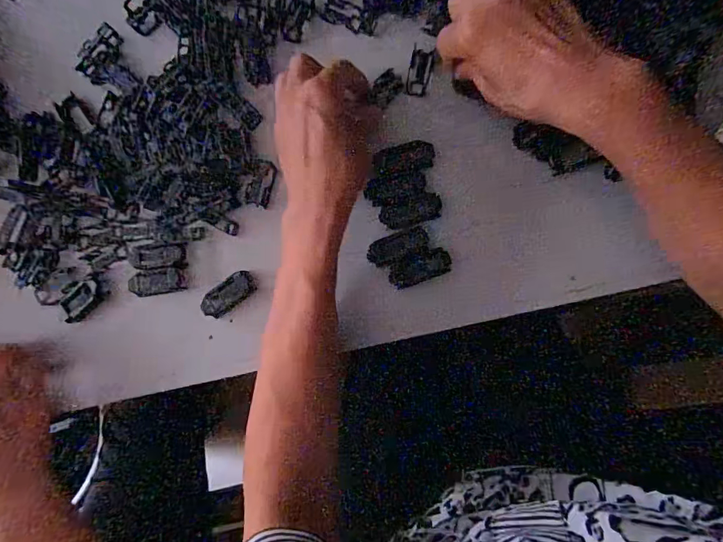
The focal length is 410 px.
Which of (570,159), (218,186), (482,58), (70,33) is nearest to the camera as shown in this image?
(482,58)

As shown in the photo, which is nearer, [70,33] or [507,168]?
[507,168]

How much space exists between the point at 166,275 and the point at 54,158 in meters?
0.160

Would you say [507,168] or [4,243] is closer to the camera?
[507,168]

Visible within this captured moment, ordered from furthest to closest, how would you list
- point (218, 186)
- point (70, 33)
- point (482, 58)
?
1. point (70, 33)
2. point (218, 186)
3. point (482, 58)

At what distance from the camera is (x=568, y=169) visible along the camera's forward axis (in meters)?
0.328

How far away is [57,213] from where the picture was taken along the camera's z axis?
0.384m

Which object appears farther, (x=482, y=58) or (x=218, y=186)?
(x=218, y=186)

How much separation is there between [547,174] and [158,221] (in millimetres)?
334

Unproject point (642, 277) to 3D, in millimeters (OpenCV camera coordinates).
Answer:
(214, 5, 315)

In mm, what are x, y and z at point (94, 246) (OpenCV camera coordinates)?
(-245, -22, 381)

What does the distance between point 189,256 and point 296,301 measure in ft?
0.448

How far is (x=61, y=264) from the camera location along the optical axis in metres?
0.381

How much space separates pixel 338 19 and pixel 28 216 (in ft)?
1.098

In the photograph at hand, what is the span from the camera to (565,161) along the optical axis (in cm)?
32.8

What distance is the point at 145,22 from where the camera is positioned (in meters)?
0.389

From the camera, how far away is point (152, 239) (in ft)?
1.211

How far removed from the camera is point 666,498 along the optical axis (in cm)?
27.3

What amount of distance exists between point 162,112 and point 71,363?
0.239m

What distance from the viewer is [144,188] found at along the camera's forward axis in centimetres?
36.7

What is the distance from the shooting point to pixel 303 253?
0.291 m

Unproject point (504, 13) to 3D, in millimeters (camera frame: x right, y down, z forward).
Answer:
(86, -156, 249)

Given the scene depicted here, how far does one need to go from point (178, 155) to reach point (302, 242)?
0.163 meters
